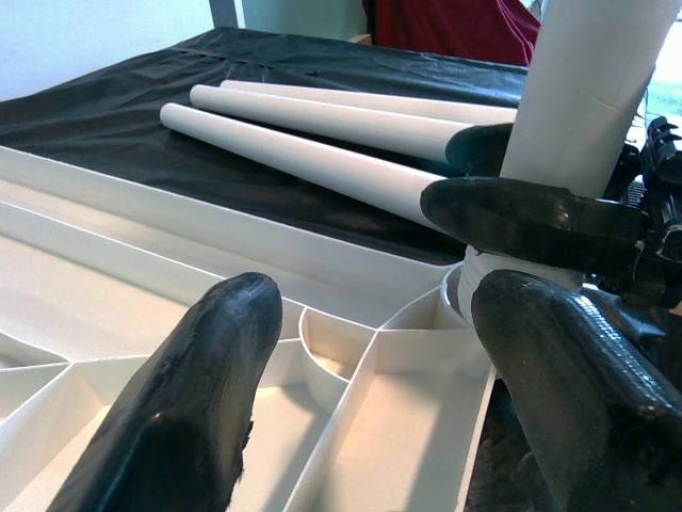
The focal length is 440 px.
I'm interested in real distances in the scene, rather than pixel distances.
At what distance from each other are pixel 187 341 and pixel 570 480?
6.4cm

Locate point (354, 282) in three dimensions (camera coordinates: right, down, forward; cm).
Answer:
(0.5, 1.6, 26.5)

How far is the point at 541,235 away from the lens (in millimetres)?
152

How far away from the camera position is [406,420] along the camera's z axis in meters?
0.19

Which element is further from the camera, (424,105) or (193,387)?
(424,105)

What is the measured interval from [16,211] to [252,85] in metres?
0.29

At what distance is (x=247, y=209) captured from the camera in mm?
341

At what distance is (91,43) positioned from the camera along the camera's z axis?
2.112 feet

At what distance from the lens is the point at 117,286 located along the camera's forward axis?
0.835ft

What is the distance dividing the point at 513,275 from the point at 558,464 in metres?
0.04

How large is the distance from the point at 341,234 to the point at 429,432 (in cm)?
17.2

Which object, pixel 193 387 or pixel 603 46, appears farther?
pixel 603 46

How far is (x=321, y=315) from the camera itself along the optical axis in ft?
0.69

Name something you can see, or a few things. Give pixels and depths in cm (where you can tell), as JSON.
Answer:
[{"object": "ribbed white tabletop", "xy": [129, 309], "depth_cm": 23.9}, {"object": "corner socket", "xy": [458, 293]}, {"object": "white leg", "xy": [586, 96], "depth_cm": 14.2}]

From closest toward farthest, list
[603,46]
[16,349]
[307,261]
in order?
[603,46] → [16,349] → [307,261]

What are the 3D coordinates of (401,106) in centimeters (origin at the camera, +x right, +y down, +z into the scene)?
(5.8, -15.5, 44.5)

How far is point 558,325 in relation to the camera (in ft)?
0.23

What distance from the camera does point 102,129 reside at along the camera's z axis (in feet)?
1.49
